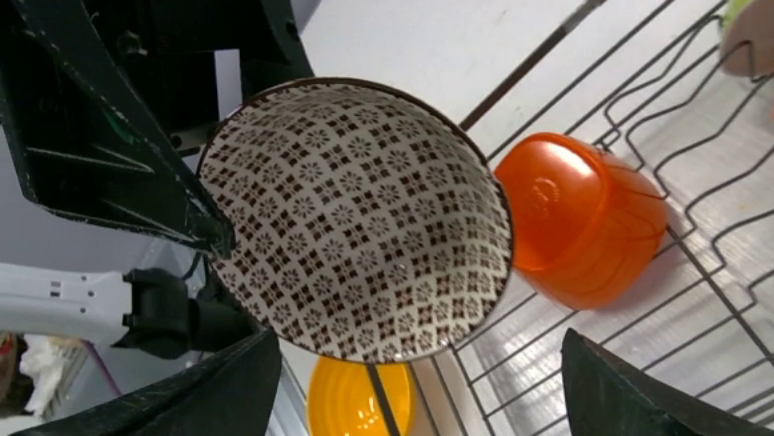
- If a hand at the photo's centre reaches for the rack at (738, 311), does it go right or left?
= right
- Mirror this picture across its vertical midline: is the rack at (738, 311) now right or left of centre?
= left
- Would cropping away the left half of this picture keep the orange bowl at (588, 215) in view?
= yes
